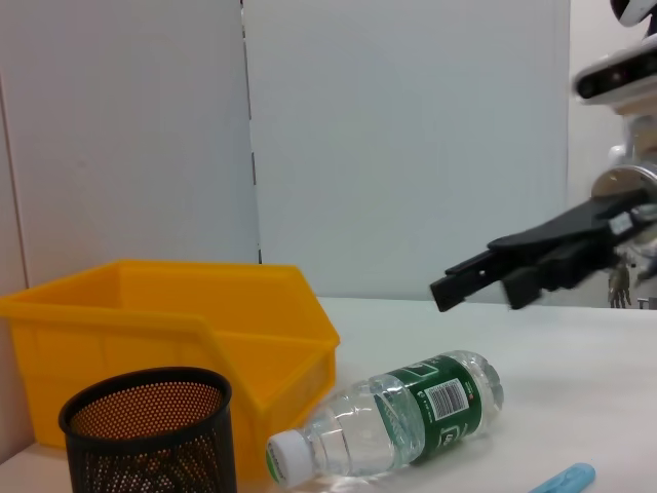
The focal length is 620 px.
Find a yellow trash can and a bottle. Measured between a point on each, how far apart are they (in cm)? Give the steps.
Yellow trash can: pixel (252, 324), depth ≈ 53.4 cm
Bottle: pixel (395, 418), depth ≈ 40.8 cm
Offset across the image ≈ 11.7 cm
Depth offset = 53.4 - 40.8 = 12.6 cm
Total distance = √(offset across the image² + depth offset²) = √(11.7² + 12.6²) = 17.2 cm
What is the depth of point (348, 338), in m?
0.691
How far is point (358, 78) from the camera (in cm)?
79.6
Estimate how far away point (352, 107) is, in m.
0.806
